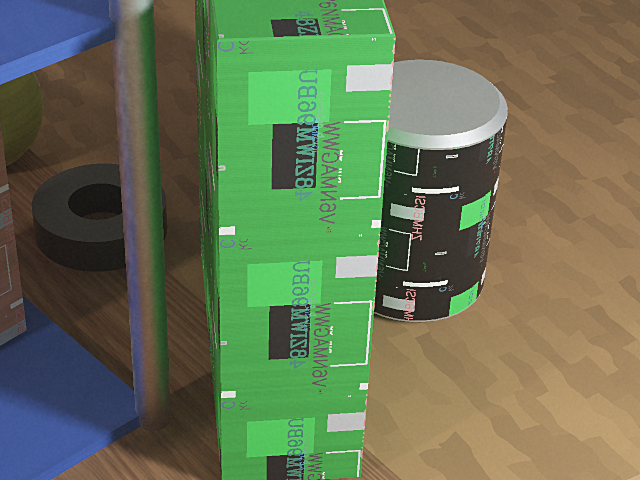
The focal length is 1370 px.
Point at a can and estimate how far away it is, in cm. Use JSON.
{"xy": [438, 190], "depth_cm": 62.1}
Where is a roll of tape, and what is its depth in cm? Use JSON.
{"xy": [77, 232], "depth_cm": 69.1}
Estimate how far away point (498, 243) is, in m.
0.73
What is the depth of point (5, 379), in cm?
62.3
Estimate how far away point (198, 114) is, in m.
0.65
